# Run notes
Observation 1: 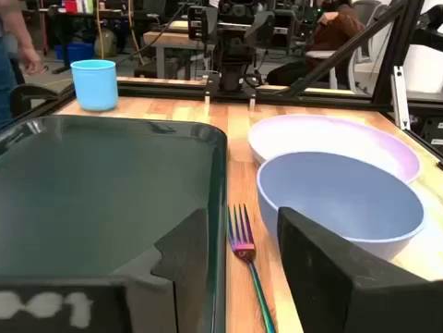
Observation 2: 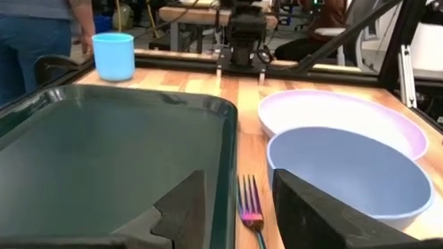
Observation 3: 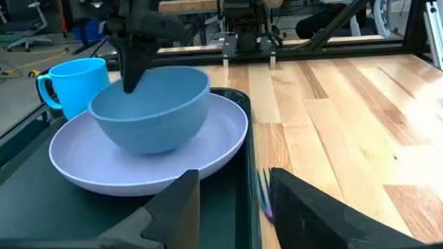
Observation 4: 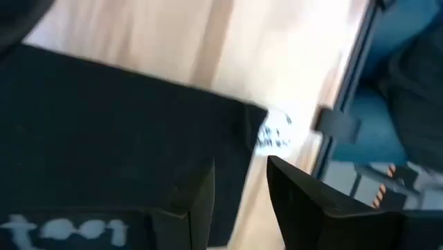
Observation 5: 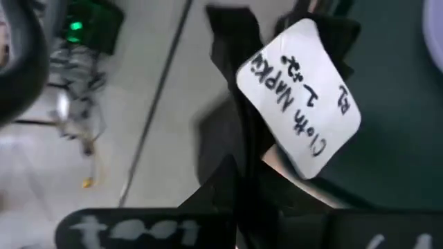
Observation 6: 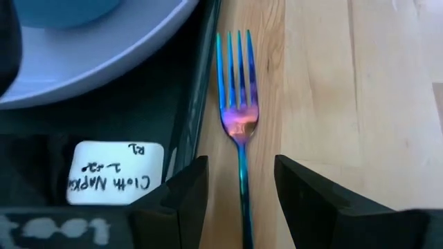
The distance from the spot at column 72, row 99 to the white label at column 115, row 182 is 79 mm.
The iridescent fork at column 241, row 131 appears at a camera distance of 131 mm.
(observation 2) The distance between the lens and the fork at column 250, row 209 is 305 mm.
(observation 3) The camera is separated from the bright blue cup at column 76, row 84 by 458 mm.
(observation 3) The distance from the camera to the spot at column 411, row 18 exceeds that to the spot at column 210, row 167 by 365 mm.
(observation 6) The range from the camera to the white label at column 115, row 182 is 112 mm.
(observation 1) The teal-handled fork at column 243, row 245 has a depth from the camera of 295 mm.
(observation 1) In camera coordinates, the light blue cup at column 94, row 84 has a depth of 595 mm.
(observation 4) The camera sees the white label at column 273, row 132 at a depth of 192 mm.
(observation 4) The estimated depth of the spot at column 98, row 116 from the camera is 134 mm.
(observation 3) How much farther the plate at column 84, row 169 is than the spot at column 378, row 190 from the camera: 53 mm.
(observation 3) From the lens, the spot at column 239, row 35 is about 705 mm away.
